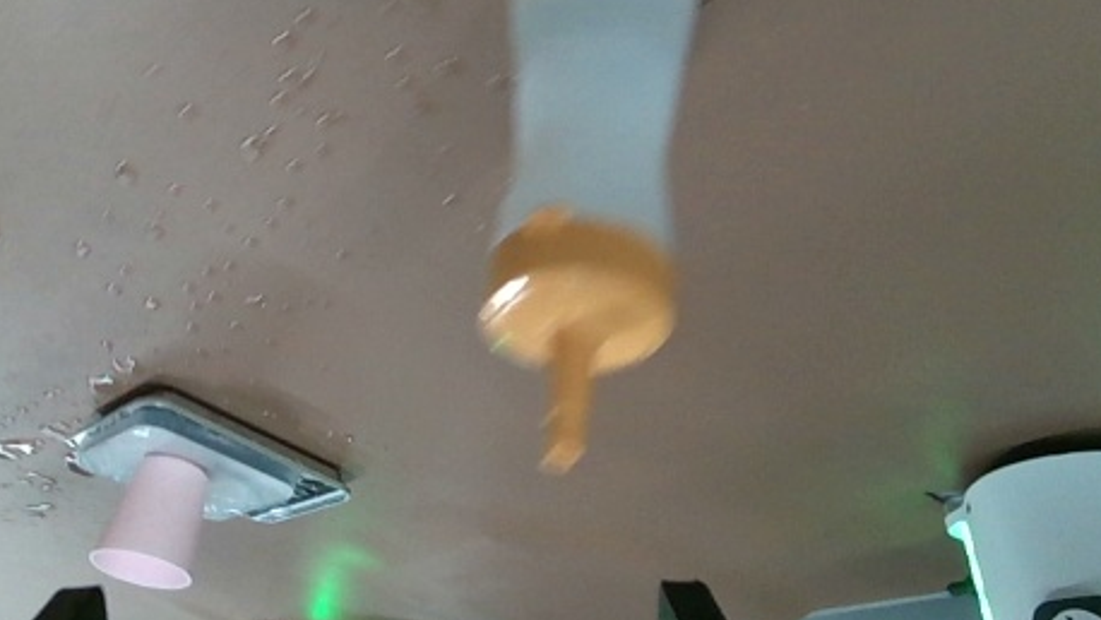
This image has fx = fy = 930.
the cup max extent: 3.8 inches
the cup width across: 2.4 inches
